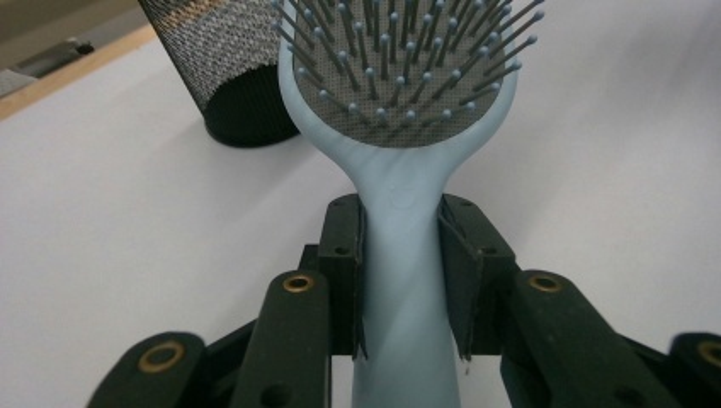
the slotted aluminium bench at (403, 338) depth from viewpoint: not in this picture
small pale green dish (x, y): not visible
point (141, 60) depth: 12.4 inches
